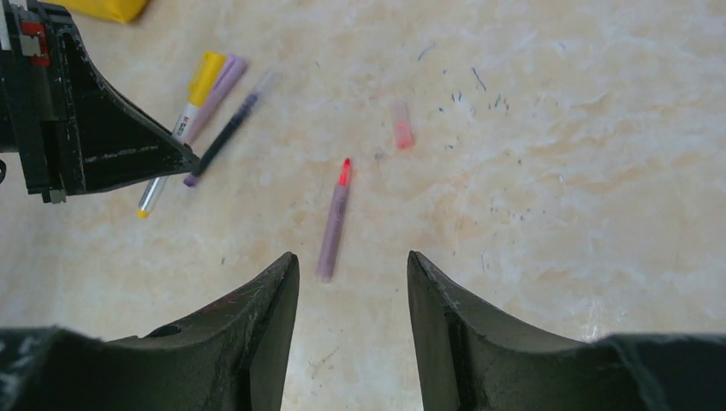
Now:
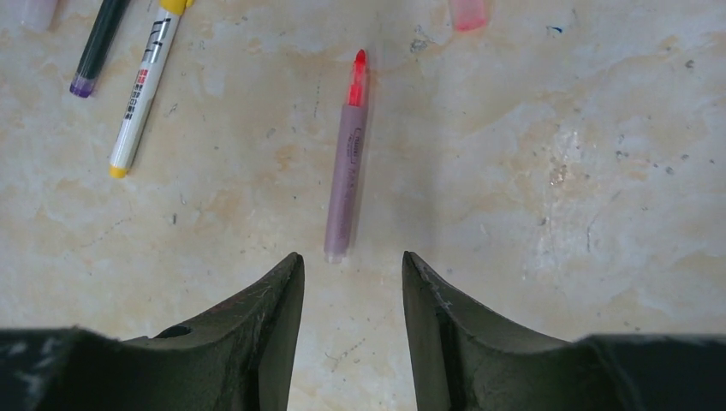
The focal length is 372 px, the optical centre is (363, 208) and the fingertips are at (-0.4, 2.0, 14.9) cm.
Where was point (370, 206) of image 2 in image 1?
[348, 247]
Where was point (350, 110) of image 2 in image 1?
[339, 188]
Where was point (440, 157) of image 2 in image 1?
[391, 216]
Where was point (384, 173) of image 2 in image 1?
[357, 226]
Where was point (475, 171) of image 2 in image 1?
[411, 223]
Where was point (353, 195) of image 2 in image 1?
[337, 238]
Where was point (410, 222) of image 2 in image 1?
[372, 256]
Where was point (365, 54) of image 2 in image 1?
[350, 160]
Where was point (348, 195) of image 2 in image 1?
[334, 237]
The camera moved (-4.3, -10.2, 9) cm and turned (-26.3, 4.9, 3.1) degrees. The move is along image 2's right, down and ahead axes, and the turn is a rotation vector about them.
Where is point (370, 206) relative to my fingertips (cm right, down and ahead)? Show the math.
Match in image 1: (348, 247)
Lens distortion: small
With the camera's turn undone = (348, 247) rotated by (26.3, -4.9, -3.1) degrees = (311, 72)
Disparity in y = 72 - 206 = -134 px
Pixels from centre = 72 - 208 = -136 px
Depth = (focal length × move down - pixels from centre × move ahead) / disparity = (372 × (-10.2) - (-136) × 9) / (-134) = (-3794.4 - (-1224)) / (-134) = -2570.4 / (-134) = 19.2 cm
Right of the camera = (x - centre x) × depth / focal length = (370 - 363) × 19.2 / 372 = 0.4 cm
Down from the camera = (y - centre y) × depth / focal length = (206 - 208) × 19.2 / 372 = -0.1 cm
Offset = (right, down, depth) - fingertips = (0.4, -0.1, 19.2) - (-0.4, 2.0, 14.9) = (0.8, -2.1, 4.3) cm
Between the fingers? no
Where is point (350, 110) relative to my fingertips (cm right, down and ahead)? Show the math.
Match in image 1: (339, 188)
Lens distortion: small
With the camera's turn undone = (339, 188) rotated by (26.3, -4.9, -3.1) degrees = (294, 0)
Disparity in y = 0 - 110 = -110 px
Pixels from centre = 0 - 208 = -208 px
Depth = (focal length × move down - pixels from centre × move ahead) / disparity = (372 × (-10.2) - (-208) × 9) / (-110) = (-3794.4 - (-1872)) / (-110) = -1922.4 / (-110) = 17.5 cm
Right of the camera = (x - centre x) × depth / focal length = (350 - 363) × 17.5 / 372 = -0.6 cm
Down from the camera = (y - centre y) × depth / focal length = (110 - 208) × 17.5 / 372 = -4.6 cm
Offset = (right, down, depth) - fingertips = (-0.6, -4.6, 17.5) - (-0.4, 2.0, 14.9) = (-0.2, -6.6, 2.6) cm
Between the fingers? no
